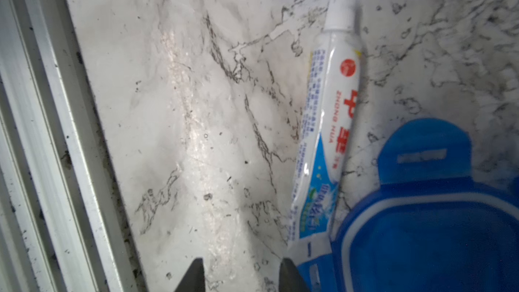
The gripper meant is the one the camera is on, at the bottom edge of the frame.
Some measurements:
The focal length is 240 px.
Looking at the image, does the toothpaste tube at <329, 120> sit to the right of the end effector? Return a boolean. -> True
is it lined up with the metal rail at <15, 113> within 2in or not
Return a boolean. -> False
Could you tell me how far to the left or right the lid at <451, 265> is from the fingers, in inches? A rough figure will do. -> Close to 4in to the right.
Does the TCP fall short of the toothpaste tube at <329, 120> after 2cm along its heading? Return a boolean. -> True
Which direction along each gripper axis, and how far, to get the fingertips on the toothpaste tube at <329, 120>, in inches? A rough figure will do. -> It's 1in to the right, 2in up and 1in forward.
